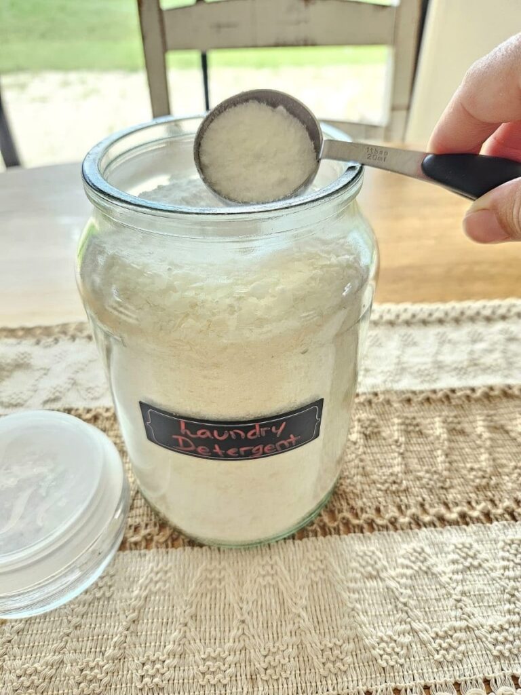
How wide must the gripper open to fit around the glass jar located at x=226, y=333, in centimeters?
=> Approx. 11.0 cm
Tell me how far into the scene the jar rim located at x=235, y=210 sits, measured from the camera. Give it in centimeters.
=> Approx. 29.0 cm
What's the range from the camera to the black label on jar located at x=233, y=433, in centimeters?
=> Approx. 32.5 cm
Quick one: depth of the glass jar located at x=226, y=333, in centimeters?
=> Approx. 30.3 cm
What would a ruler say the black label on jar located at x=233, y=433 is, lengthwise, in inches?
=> Approx. 2.8 in
